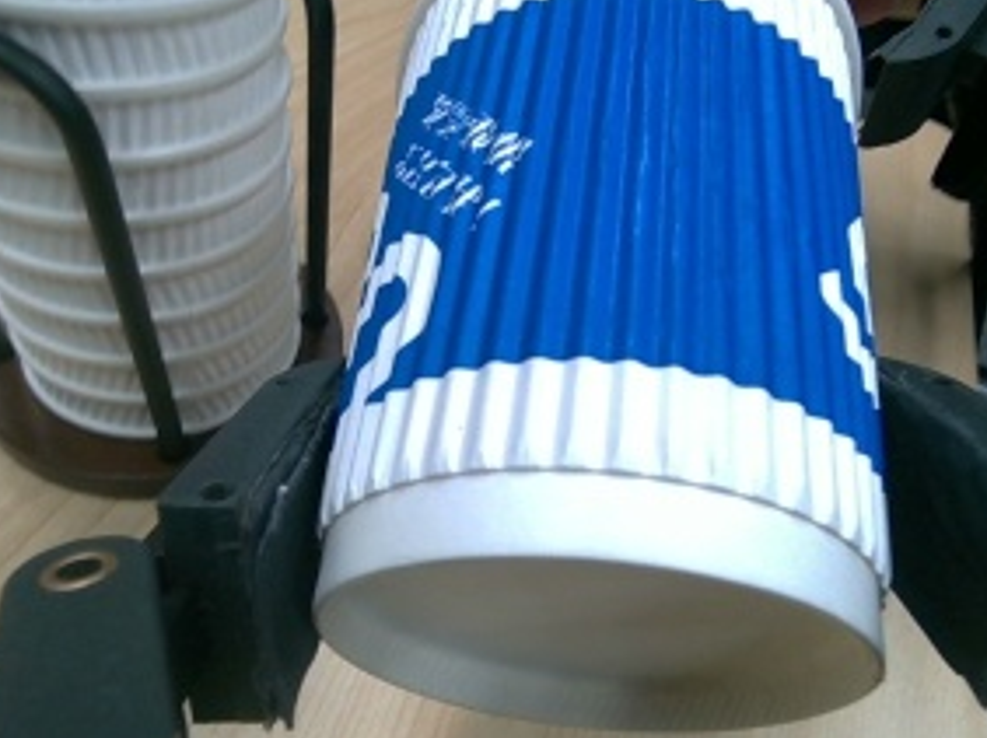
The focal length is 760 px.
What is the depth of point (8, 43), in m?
0.126
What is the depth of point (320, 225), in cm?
22.3
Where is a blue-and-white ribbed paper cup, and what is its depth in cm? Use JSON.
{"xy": [607, 529], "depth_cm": 5.6}
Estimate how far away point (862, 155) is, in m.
0.434
